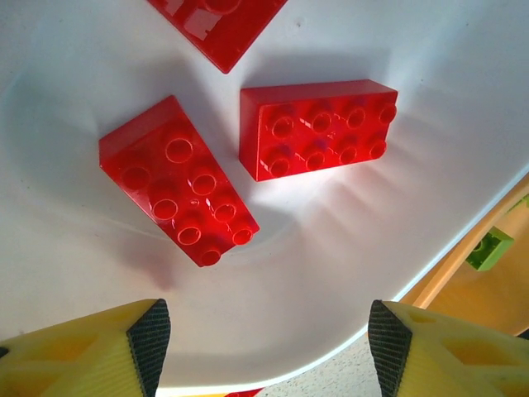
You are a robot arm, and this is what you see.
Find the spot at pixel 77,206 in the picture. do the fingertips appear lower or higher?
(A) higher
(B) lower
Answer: B
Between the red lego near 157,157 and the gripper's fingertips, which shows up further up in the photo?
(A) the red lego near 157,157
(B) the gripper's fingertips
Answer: A
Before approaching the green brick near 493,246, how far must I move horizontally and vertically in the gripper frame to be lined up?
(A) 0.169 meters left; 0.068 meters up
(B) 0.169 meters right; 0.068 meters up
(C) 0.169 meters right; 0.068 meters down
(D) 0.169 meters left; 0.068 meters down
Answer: C
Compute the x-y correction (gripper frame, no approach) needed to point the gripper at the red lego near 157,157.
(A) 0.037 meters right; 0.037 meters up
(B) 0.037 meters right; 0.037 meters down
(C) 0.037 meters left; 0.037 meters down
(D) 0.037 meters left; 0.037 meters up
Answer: D
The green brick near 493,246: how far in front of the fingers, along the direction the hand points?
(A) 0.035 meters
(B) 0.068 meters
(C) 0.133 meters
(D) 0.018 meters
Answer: C
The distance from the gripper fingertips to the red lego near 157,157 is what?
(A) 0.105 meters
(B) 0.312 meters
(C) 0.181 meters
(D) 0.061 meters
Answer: D
